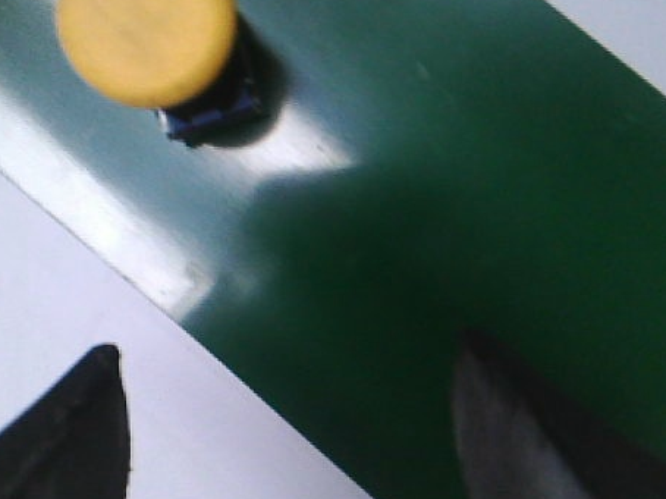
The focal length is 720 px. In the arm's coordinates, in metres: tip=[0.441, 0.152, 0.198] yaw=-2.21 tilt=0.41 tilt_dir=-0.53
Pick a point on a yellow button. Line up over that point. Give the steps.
Yellow button: at (147, 11)
Spot straight below the gripper: (313, 317)
Offset right in the picture ≈ -0.029 m
Offset up in the picture ≈ 0.072 m
Picture right, in the arm's axes = (cos(yaw), sin(yaw)) = (cos(-2.21), sin(-2.21)) = (-0.597, -0.803)
Picture up, in the arm's axes = (-sin(yaw), cos(yaw)) = (0.803, -0.597)
Move = offset right × picture right + offset up × picture up = -0.029 × (-0.597, -0.803) + 0.072 × (0.803, -0.597) = (0.075, -0.020) m
Goal = tip + move = (0.441, 0.152) + (0.075, -0.020) = (0.516, 0.132) m
Distance to move = √(0.075² + (-0.020)²) = 0.078 m
Lined up already (within 0.02 m)? 0.078 ≥ 0.02, so no
